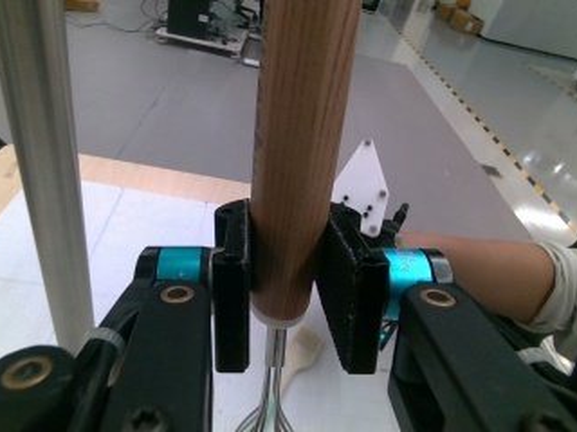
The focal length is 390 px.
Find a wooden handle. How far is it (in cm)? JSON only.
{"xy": [309, 31], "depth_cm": 7.4}
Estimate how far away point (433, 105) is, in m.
3.087
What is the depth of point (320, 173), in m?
0.086
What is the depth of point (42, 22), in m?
0.100
